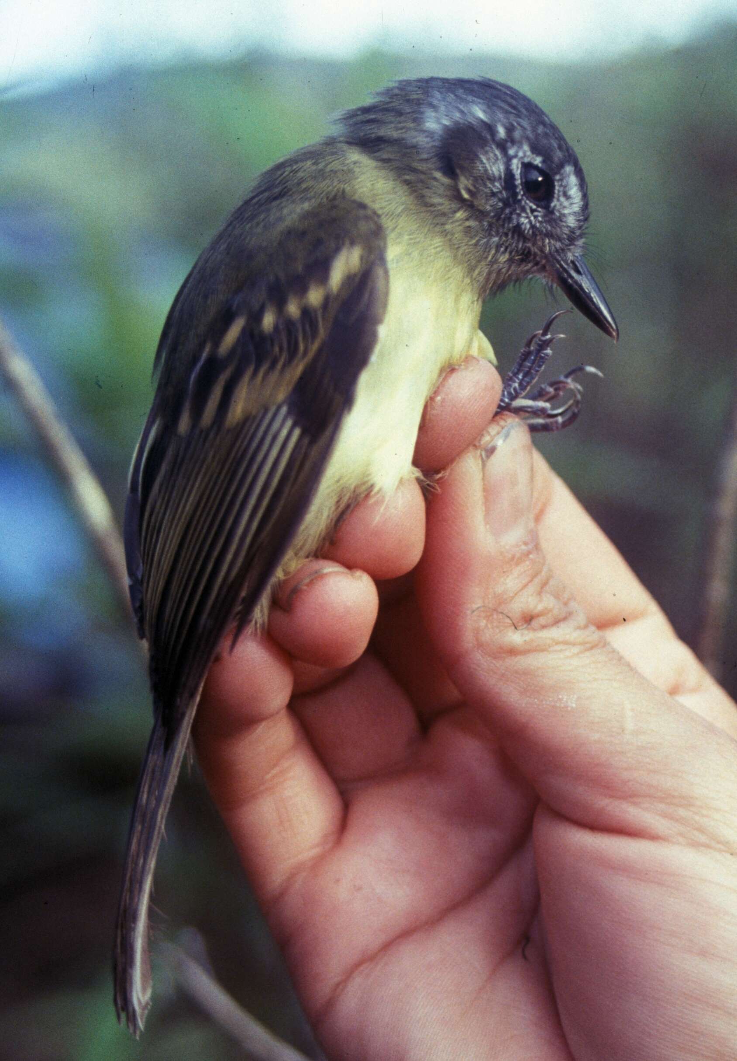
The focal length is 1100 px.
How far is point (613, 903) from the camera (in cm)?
12.2
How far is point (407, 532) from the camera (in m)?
0.13
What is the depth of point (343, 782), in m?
0.16
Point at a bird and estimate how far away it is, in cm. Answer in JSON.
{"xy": [329, 382], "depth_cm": 12.4}
